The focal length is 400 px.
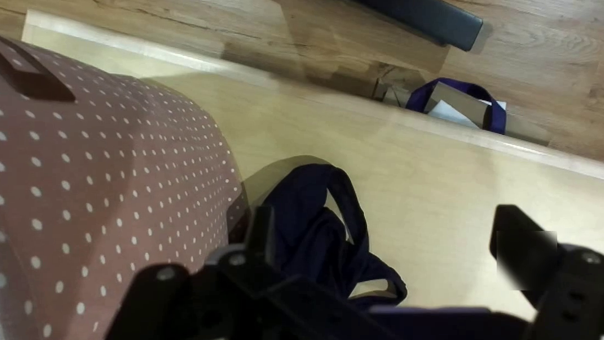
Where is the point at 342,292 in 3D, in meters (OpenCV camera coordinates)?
(0.056, 0.167, 0.547)

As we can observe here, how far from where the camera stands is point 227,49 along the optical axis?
1.04 m

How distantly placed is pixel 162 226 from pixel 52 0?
1.06 meters

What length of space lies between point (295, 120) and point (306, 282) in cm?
49.3

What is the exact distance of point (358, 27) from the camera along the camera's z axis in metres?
1.02

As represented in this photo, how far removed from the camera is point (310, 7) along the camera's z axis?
1.02 meters

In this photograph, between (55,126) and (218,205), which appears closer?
(55,126)

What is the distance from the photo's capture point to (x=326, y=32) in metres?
1.03

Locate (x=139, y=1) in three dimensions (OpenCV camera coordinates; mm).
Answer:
(-412, -427, 1046)

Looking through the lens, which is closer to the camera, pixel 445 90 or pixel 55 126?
pixel 55 126

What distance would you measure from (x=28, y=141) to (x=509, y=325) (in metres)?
0.19

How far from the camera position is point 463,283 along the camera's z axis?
0.58m

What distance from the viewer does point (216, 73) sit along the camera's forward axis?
583 millimetres

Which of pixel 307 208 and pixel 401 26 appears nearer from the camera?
pixel 307 208

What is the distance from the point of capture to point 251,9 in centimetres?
103.3

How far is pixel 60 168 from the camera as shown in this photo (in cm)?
18.6

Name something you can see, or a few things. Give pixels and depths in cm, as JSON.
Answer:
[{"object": "basket", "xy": [136, 197], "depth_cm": 24.9}, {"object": "cloth", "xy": [313, 225], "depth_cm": 51.4}]

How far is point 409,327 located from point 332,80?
97.8 cm
